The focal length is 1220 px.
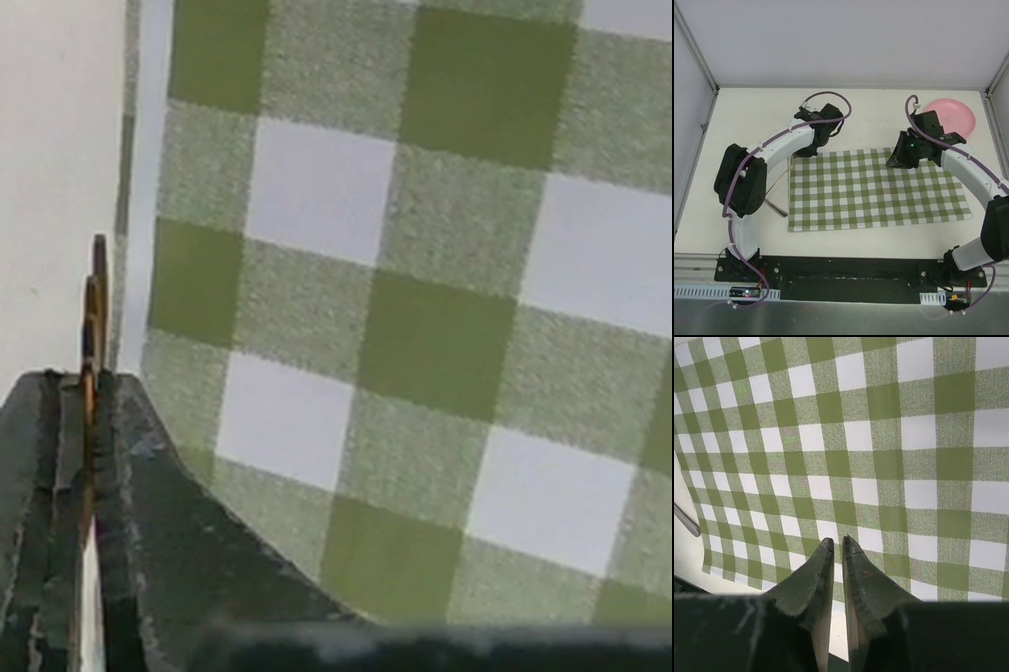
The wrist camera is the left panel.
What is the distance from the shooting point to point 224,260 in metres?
0.227

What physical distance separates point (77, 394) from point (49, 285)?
0.117 meters

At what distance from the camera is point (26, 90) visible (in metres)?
0.229

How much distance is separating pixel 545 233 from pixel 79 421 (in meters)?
0.107

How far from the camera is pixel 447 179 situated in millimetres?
208

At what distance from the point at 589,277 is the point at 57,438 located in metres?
0.116

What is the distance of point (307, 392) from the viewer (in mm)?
231

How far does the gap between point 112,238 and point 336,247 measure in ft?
0.150

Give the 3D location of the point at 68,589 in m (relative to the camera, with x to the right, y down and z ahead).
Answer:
(-0.019, 0.018, 0.085)

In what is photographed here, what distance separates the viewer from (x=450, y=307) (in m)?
0.216

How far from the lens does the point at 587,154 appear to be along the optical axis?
19.9cm

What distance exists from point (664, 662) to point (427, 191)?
0.178 metres

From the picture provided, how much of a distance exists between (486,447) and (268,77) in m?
0.075

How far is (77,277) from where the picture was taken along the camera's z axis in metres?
0.240

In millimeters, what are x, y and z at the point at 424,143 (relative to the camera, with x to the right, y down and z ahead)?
(14, -32, 207)

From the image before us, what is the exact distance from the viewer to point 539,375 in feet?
0.706

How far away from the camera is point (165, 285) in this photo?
0.234 metres

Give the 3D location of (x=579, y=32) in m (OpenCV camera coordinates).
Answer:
(0.036, -0.047, 0.193)
